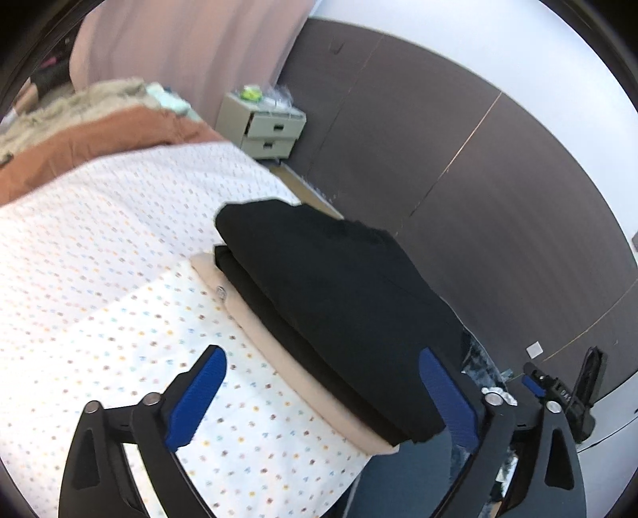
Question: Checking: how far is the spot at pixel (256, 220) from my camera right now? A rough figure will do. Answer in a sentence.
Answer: The distance between the lens and the spot at pixel (256, 220) is 13 inches.

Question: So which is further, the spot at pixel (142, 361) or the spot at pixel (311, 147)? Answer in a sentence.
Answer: Of the spot at pixel (142, 361) and the spot at pixel (311, 147), the one with the larger depth is the spot at pixel (311, 147).

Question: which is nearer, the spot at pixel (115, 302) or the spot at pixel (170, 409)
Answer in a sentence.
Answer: Of the two, the spot at pixel (115, 302) and the spot at pixel (170, 409), the one nearest the camera is the spot at pixel (170, 409).

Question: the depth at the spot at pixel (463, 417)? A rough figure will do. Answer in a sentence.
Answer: Along the camera's viewing axis, the spot at pixel (463, 417) is 3 inches out.

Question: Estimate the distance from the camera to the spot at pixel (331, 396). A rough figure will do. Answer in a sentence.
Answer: The distance between the camera and the spot at pixel (331, 396) comes out to 12 inches.

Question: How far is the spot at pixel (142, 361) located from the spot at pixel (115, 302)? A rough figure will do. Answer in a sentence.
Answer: As the crow flies, the spot at pixel (142, 361) to the spot at pixel (115, 302) is 4 inches.

